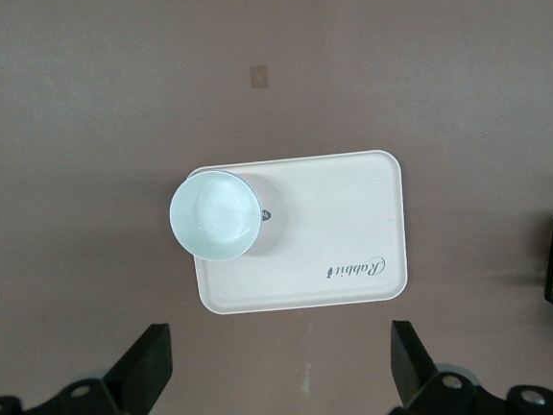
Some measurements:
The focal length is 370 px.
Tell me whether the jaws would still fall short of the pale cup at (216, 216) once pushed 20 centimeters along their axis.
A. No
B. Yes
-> B. Yes
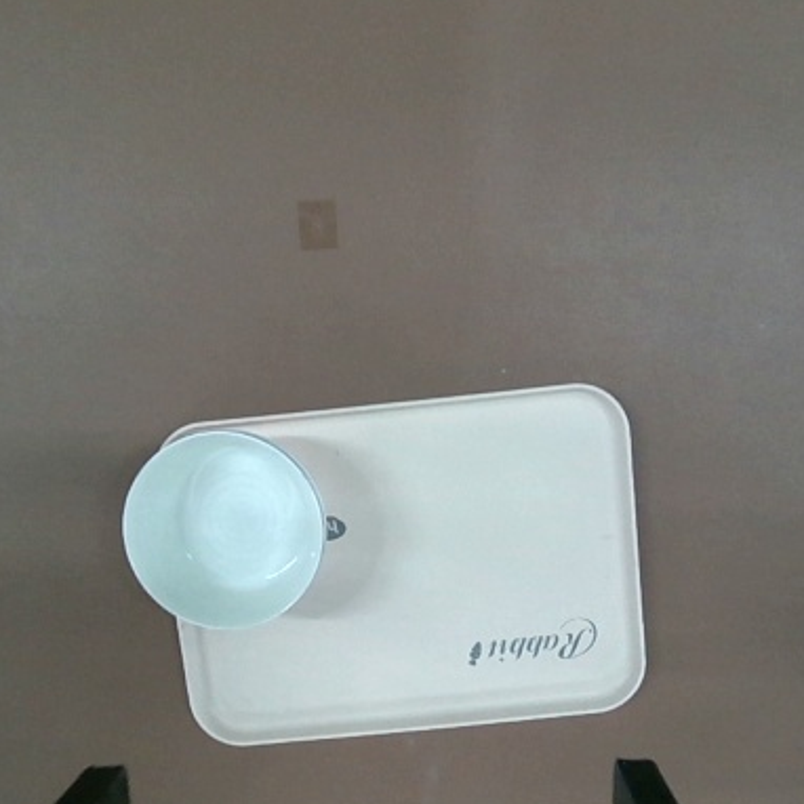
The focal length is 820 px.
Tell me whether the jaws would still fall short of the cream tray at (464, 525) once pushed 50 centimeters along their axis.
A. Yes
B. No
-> B. No
